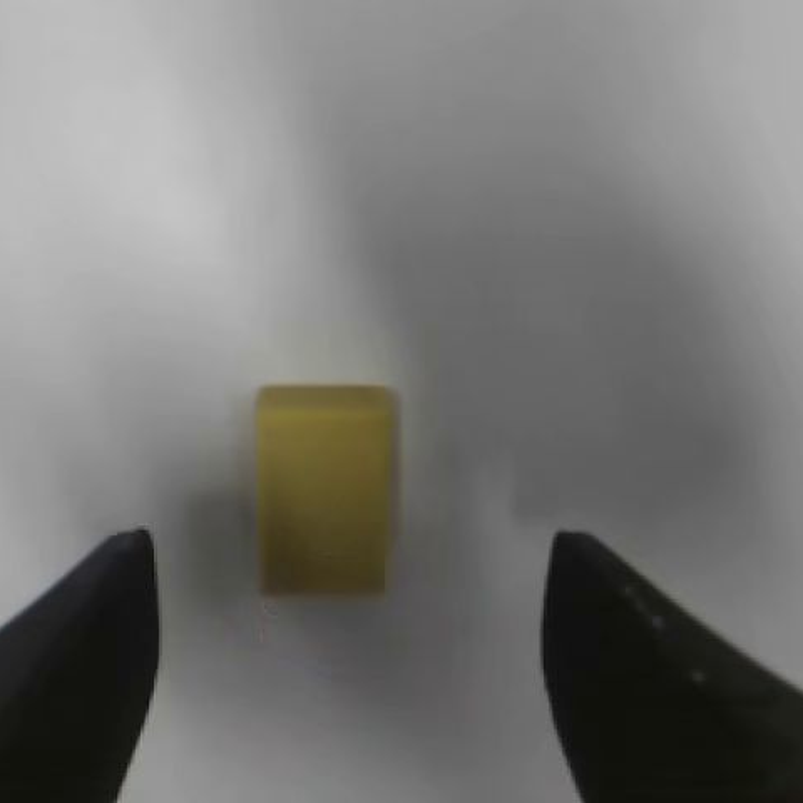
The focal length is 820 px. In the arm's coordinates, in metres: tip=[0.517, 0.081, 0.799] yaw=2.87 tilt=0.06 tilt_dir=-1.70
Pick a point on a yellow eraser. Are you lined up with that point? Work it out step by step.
Yellow eraser: at (327, 485)
Going straight down, the gripper lands at: (348, 565)
Gap right in the picture ≈ -0.004 m
Gap up in the picture ≈ 0.014 m
Picture right, in the arm's axes = (cos(yaw), sin(yaw)) = (cos(2.87), sin(2.87)) = (-0.963, 0.268)
Picture up, in the arm's axes = (-sin(yaw), cos(yaw)) = (-0.268, -0.963)
Move = gap right × picture right + gap up × picture up = -0.004 × (-0.963, 0.268) + 0.014 × (-0.268, -0.963) = (0.000, -0.015) m
New position = tip + move = (0.517, 0.081) + (0.000, -0.015) = (0.517, 0.066) m
Length of the move = √(0.000² + (-0.015)²) = 0.015 m
Lined up (within 0.02 m)? 0.015 < 0.02, so yes
